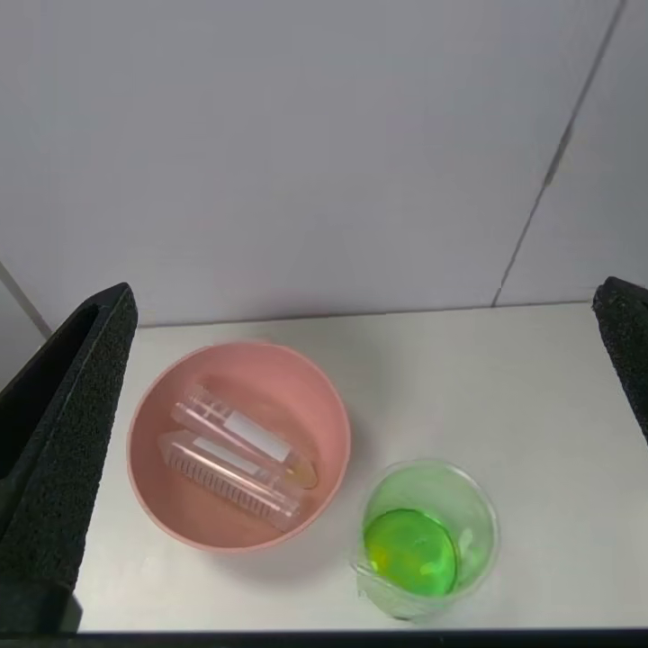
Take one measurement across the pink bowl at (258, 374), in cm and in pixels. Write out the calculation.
Real size ≈ 14.7 cm
Edges: (239, 342), (239, 552)
Size in the image = 552 - 342 = 210 px
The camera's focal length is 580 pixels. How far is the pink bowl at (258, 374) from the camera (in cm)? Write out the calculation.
Distance from the camera = focal length × real size / size in the image = 580 × 14.7 / 210 = 40.6 cm
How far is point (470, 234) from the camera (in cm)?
43.7
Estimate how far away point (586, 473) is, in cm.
45.8
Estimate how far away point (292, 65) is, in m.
0.305
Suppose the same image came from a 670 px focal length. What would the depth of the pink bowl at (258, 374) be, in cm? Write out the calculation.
Distance from the camera = focal length × real size / size in the image = 670 × 14.7 / 210 = 46.9 cm
